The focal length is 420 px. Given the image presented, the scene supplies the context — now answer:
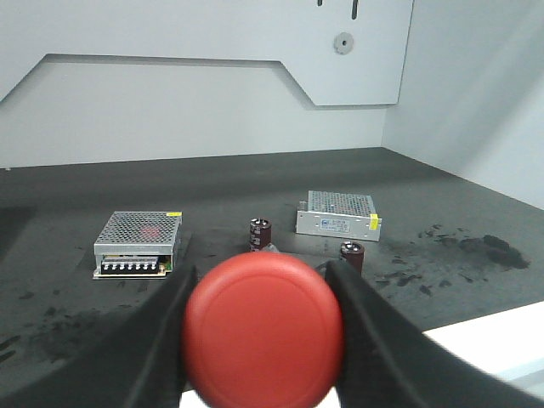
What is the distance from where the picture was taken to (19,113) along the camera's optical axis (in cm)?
87.4

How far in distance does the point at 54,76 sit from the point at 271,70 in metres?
0.482

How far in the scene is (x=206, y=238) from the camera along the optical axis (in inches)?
25.05

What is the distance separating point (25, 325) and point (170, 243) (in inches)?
6.86

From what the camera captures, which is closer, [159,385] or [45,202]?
[159,385]

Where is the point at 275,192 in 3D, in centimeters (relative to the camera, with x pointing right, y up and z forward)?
(2.6, -1.3, 83.6)

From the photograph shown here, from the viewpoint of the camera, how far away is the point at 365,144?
122.8 centimetres

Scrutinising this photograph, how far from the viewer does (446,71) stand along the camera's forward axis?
40.08 inches

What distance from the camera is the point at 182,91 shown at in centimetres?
97.7

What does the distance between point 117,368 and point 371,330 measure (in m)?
0.047

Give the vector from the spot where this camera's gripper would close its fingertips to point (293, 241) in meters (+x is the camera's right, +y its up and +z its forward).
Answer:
(0.046, -0.055, 0.516)

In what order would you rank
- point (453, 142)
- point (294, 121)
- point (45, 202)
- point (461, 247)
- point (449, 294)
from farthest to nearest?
point (294, 121) > point (453, 142) > point (45, 202) > point (461, 247) > point (449, 294)

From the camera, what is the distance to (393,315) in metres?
0.089

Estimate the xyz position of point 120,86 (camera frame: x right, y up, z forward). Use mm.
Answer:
(-312, 218, 925)

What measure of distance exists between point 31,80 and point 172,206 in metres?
0.415

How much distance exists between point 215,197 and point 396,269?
362 millimetres

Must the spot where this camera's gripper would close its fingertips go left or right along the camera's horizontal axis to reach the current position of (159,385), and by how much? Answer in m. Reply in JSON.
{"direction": "left", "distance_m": 0.018}

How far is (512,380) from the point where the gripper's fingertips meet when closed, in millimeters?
376

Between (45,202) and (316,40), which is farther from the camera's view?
(316,40)

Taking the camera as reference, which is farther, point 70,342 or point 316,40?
point 316,40

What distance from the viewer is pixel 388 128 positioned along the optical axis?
3.993ft

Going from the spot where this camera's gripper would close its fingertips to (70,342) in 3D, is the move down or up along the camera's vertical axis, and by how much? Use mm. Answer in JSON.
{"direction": "down", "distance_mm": 123}

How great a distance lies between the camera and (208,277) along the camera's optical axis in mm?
98

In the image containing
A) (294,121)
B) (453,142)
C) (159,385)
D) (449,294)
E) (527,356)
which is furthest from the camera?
(294,121)

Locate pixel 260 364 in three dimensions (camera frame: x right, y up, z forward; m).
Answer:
(0.000, -0.038, 0.090)

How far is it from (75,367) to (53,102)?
3.081 feet

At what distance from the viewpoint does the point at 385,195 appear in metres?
0.850
